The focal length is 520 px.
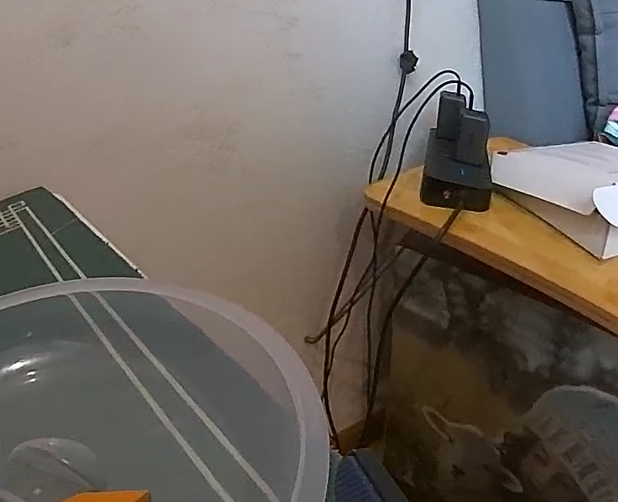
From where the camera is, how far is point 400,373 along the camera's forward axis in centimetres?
79.8

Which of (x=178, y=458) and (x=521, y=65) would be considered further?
(x=521, y=65)

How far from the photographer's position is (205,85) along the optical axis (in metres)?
0.588

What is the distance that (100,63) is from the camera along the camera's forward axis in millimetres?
506

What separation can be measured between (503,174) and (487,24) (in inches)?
14.89

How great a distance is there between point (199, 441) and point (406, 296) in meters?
0.573

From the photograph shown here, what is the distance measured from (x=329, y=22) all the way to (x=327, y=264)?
1.166 ft

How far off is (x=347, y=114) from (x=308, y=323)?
1.061ft

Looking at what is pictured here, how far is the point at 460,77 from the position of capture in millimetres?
855

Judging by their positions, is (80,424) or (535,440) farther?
(535,440)

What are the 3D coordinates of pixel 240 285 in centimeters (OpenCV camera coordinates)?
(-9.4, 4.7, 70.5)

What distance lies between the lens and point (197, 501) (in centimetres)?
17.1

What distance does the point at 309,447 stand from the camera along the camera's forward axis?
15.6cm

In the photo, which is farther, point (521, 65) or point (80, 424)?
point (521, 65)

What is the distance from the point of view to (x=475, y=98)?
893mm

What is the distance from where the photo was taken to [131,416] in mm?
209

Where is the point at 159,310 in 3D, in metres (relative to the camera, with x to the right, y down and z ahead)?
(-0.072, 0.029, 0.242)
